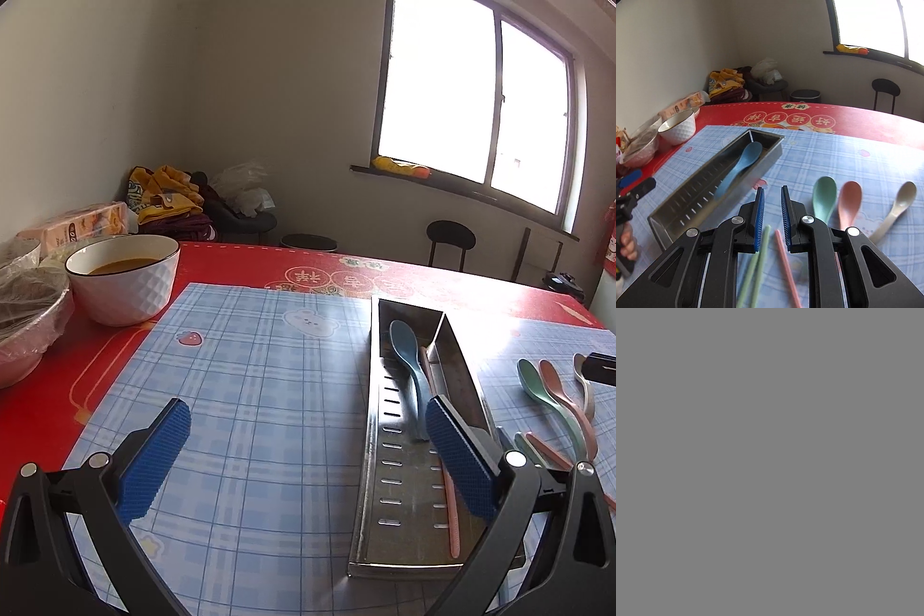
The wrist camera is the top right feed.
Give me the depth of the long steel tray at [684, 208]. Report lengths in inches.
8.7 in from the camera.
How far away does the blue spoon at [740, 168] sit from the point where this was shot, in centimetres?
Maybe 27.0 cm.
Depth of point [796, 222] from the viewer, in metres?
About 0.075 m from the camera.
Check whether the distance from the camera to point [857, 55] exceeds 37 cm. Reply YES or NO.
YES
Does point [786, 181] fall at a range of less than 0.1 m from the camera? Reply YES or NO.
NO
